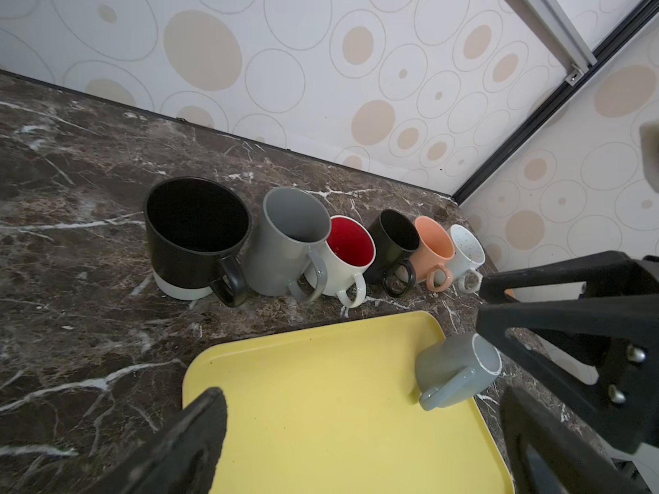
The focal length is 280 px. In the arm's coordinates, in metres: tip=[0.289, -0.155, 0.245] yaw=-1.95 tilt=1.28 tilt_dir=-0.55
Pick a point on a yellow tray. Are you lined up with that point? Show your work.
Yellow tray: pixel (331, 427)
Spot straight below the gripper: (223, 486)
Offset right in the image ≈ 0.098 m
Offset up in the image ≈ 0.052 m
Image right, in the arm's axes = (cos(yaw), sin(yaw)) = (cos(-1.95), sin(-1.95)) = (-0.370, -0.929)
Image up, in the arm's axes = (-sin(yaw), cos(yaw)) = (0.929, -0.370)
Move = offset right × image right + offset up × image up = 0.098 × (-0.370, -0.929) + 0.052 × (0.929, -0.370) = (0.012, -0.110) m
New position = tip + move = (0.289, -0.155) + (0.012, -0.110) = (0.301, -0.265) m
Distance to move = √(0.012² + (-0.110)²) = 0.111 m
Lined up (within 0.02 m)? 0.111 ≥ 0.02, so no
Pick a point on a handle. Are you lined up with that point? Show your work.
Handle: pixel (432, 398)
Spot straight below the gripper: (223, 486)
Offset right in the image ≈ 0.217 m
Offset up in the image ≈ 0.087 m
Image right, in the arm's axes = (cos(yaw), sin(yaw)) = (cos(-1.95), sin(-1.95)) = (-0.370, -0.929)
Image up, in the arm's axes = (-sin(yaw), cos(yaw)) = (0.929, -0.370)
Move = offset right × image right + offset up × image up = 0.217 × (-0.370, -0.929) + 0.087 × (0.929, -0.370) = (0.001, -0.234) m
New position = tip + move = (0.289, -0.155) + (0.001, -0.234) = (0.290, -0.389) m
Distance to move = √(0.001² + (-0.234)²) = 0.234 m
Lined up (within 0.02 m)? 0.234 ≥ 0.02, so no
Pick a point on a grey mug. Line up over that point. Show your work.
Grey mug: pixel (281, 249)
Spot straight below the gripper: (223, 486)
Offset right in the image ≈ -0.018 m (as if seen from straight overhead; perspective puts the point's pixel right of the landing spot)
Offset up in the image ≈ 0.175 m
Image right, in the arm's axes = (cos(yaw), sin(yaw)) = (cos(-1.95), sin(-1.95)) = (-0.370, -0.929)
Image up, in the arm's axes = (-sin(yaw), cos(yaw)) = (0.929, -0.370)
Move = offset right × image right + offset up × image up = -0.018 × (-0.370, -0.929) + 0.175 × (0.929, -0.370) = (0.169, -0.048) m
New position = tip + move = (0.289, -0.155) + (0.169, -0.048) = (0.458, -0.203) m
Distance to move = √(0.169² + (-0.048)²) = 0.176 m
Lined up to begin with (within 0.02 m)? 0.176 ≥ 0.02, so no
